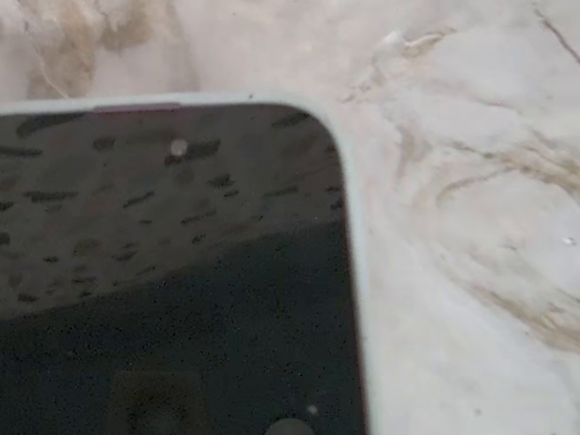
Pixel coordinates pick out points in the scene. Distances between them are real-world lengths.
**Question:** distance the spot at pixel (x=480, y=48) and the spot at pixel (x=572, y=163)
**Answer:** Straight line: 39 millimetres.

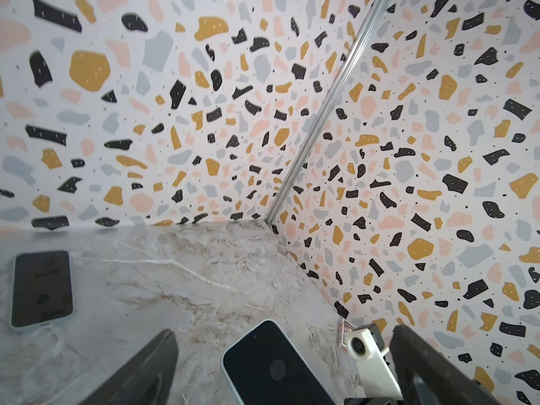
**Question:** distance the spot at pixel (x=251, y=381) and the spot at pixel (x=48, y=368)
**Answer:** Straight line: 333 millimetres.

